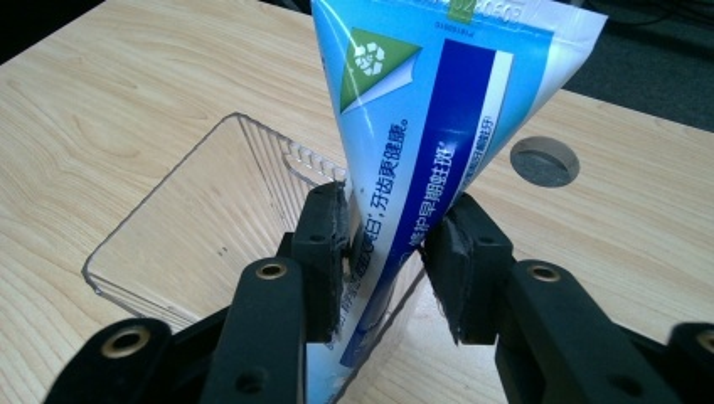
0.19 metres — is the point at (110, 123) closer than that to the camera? Nope
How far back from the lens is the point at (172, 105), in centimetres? 34.5 centimetres
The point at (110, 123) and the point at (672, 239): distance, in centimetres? 45.7 centimetres
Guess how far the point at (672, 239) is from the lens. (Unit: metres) 0.236 metres
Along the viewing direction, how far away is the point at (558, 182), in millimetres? 267 millimetres
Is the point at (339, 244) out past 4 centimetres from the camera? Yep
